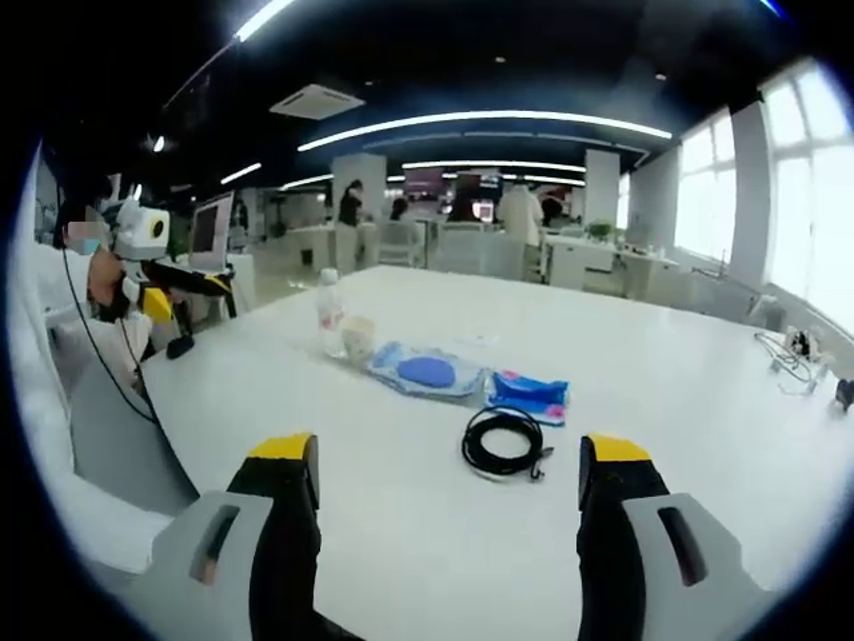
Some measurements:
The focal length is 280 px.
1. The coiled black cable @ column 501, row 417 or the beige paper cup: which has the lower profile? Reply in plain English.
The coiled black cable is less tall.
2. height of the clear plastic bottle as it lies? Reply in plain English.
It's 17.4 cm tall.
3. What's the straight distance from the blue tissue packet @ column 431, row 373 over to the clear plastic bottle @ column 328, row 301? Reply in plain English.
About 23.6 cm.
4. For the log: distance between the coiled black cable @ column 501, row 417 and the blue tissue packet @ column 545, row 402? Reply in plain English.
That's roughly 8.5 cm.
